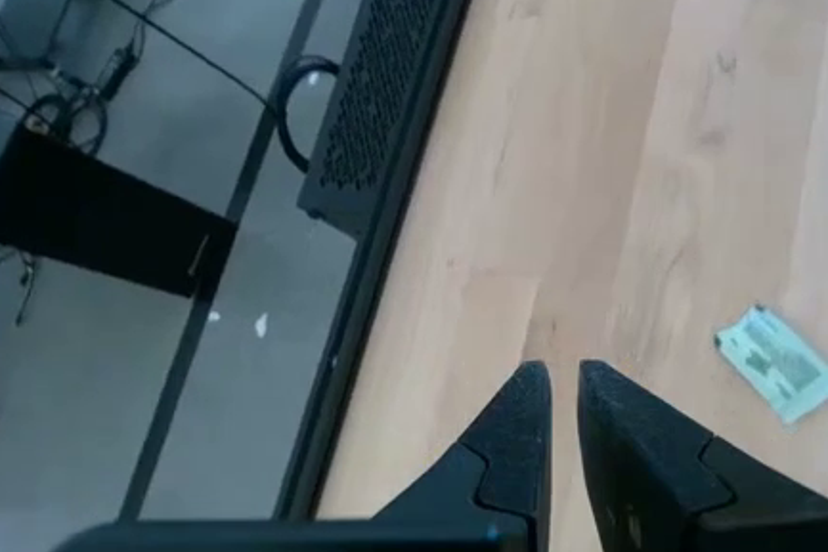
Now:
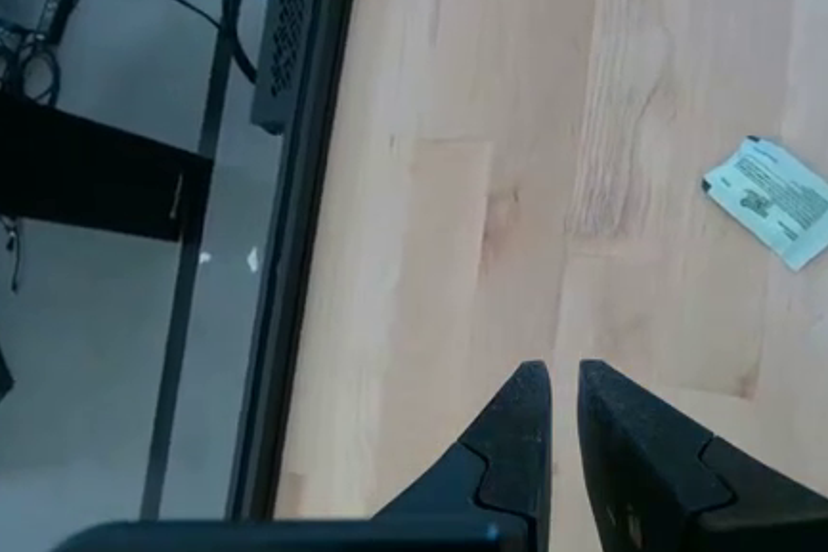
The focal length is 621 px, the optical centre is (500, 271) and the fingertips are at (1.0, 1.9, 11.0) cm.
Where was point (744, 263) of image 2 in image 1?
[745, 411]
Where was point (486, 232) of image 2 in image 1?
[525, 353]
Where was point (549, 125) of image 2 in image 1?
[589, 270]
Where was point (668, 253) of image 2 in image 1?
[682, 393]
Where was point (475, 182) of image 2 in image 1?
[520, 310]
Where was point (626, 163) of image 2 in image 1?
[651, 312]
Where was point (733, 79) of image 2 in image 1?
[745, 256]
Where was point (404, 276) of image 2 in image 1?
[447, 381]
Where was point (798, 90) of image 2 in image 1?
[798, 274]
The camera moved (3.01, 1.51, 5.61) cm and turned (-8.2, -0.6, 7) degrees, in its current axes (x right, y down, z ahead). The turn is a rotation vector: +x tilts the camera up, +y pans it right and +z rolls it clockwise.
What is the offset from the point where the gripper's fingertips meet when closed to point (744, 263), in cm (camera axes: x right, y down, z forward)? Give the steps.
In image 1: (745, 411)
Lens distortion: small, but the shift is too small to rely on once the turn is undone
Depth ≈ 28.1 cm
Right of the camera = (x - centre x) × depth / focal length = (744 - 500) × 28.1 / 621 = 11.0 cm
Down from the camera = (y - centre y) × depth / focal length = (263 - 271) × 28.1 / 621 = -0.4 cm
From the fingertips = (right, down, depth) - fingertips = (11.0, -0.4, 28.1) - (1.0, 1.9, 11.0) = (10.0, -2.3, 17.1) cm
Would the fingertips close on that exact spot? no
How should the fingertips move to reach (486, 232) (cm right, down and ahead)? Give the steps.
In image 1: (525, 353)
Lens distortion: small
Without the rotation = (525, 353) rotated by (8.2, 0.6, -7) degrees = (536, 260)
Disparity in x = 536 - 486 = 50 px
Pixels from centre = 536 - 500 = 36 px
Depth = (focal length × move right - pixels from centre × move ahead) / disparity = (621 × 3.01 - 36 × 5.61) / 50 = (1869.21 - 201.96) / 50 = 1667.25 / 50 = 33.3 cm
Right of the camera = (x - centre x) × depth / focal length = (486 - 500) × 33.3 / 621 = -0.8 cm
Down from the camera = (y - centre y) × depth / focal length = (232 - 271) × 33.3 / 621 = -2.1 cm
From the fingertips = (right, down, depth) - fingertips = (-0.8, -2.1, 33.3) - (1.0, 1.9, 11.0) = (-1.8, -4.0, 22.3) cm
Would the fingertips close on that exact spot? no
